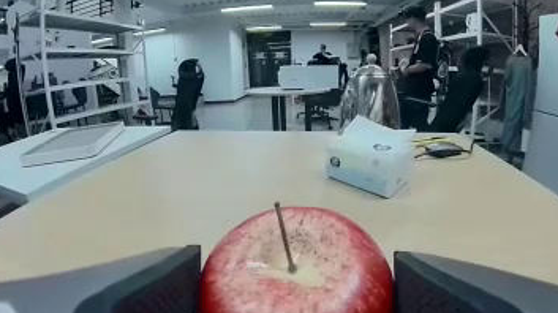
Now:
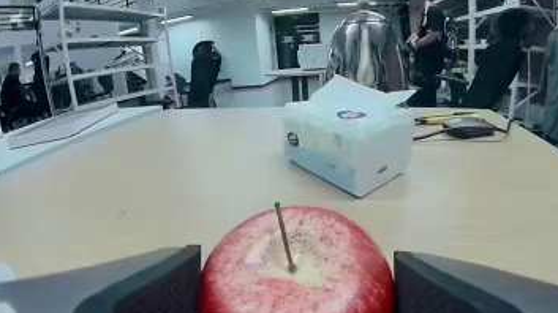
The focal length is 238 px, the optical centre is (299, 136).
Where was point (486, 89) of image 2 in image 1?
[453, 109]
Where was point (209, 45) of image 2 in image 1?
[194, 63]
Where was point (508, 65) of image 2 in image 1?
[472, 88]
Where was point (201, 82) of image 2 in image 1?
[185, 101]
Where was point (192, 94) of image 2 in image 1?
[176, 111]
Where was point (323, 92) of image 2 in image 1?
[346, 129]
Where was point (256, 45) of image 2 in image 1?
[229, 60]
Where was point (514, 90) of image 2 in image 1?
[476, 108]
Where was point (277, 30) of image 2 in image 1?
[249, 46]
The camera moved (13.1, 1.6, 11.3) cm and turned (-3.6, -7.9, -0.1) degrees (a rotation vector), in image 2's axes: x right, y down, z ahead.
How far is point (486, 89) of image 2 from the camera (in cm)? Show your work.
In image 1: (453, 109)
Lens distortion: too large to triangulate
Depth ~ 90.6 cm
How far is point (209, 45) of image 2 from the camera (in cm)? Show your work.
In image 1: (194, 63)
Lens distortion: too large to triangulate
Depth ~ 199.5 cm
